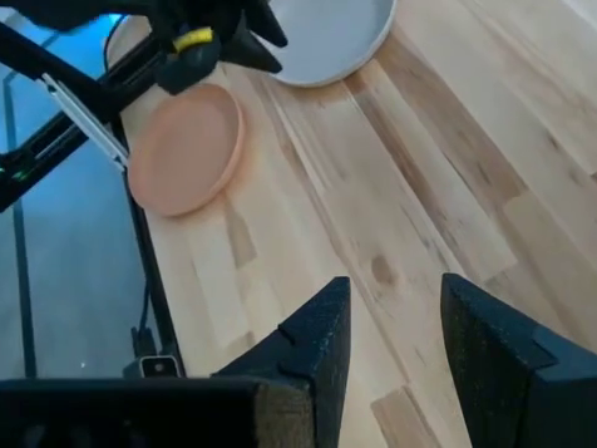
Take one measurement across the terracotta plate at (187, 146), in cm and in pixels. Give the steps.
Actual span ≈ 18.5 cm
Opposite edges: (150, 210), (226, 90)
Span in pixels = sqrt((226 - 150)^2 + (210 - 90)^2) = 142 px
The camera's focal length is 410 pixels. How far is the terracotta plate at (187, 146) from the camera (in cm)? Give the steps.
Distance = focal length * actual span / span in pixels = 410 * 18.5 / 142 = 53.4 cm
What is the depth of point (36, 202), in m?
2.135
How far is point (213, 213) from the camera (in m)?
0.496
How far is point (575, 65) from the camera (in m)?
0.376
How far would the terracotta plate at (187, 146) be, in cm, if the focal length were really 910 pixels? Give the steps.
Distance = focal length * actual span / span in pixels = 910 * 18.5 / 142 = 118.6 cm
